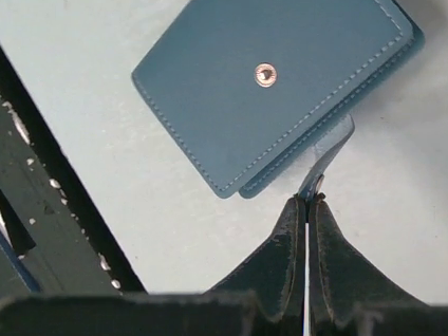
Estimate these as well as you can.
what is distance of the wallet seen at 283,30 to the camera
(in millimetres) -> 166 millimeters.
Which is nearer to the camera, would you say: the point at 15,1 or the point at 393,168? -> The point at 393,168.
How far into the scene is the point at 425,262, counting from the camera? (in millimetres) -> 197 millimeters.
How far is the point at 169,203 from where the picture was taken? (in millimetres) -> 247 millimeters.
distance from camera to the point at 19,64? (in millimetres) -> 256 millimeters.
Find the depth of the point at 57,160. (in millimetres) -> 269 millimeters.
Need depth of the point at 257,222 from the camera. (in millimetres) -> 228 millimeters.
